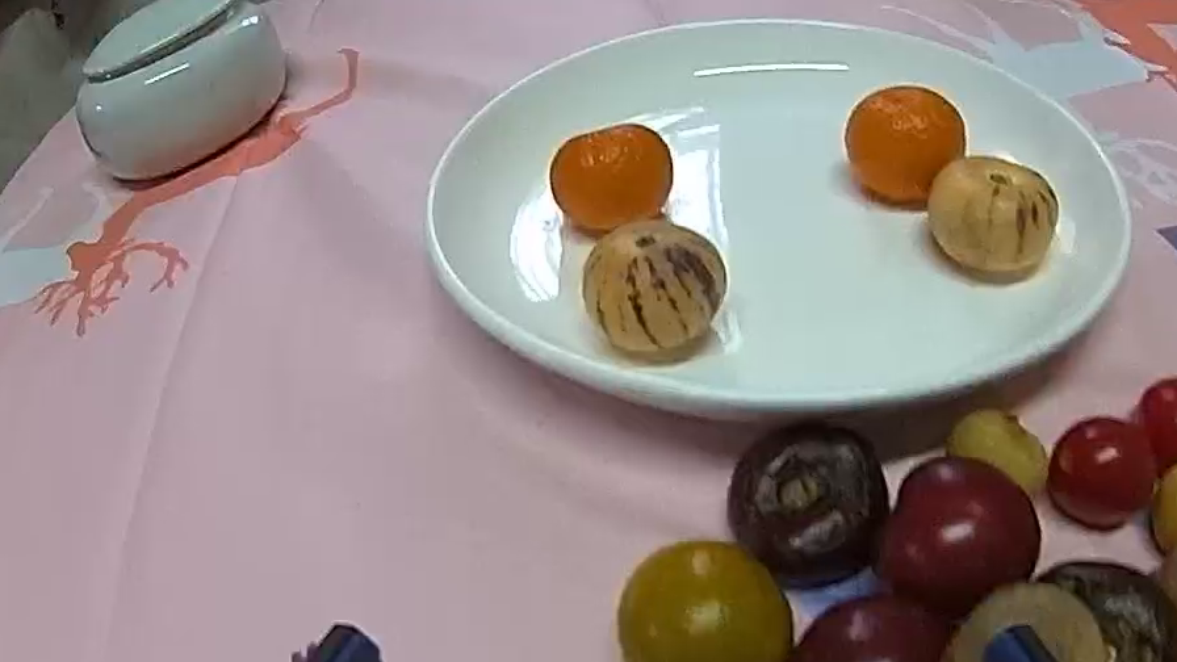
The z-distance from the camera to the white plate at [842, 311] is 26 centimetres.
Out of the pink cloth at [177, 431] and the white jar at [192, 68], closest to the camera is the pink cloth.
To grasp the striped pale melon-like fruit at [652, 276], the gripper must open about 4 centimetres.
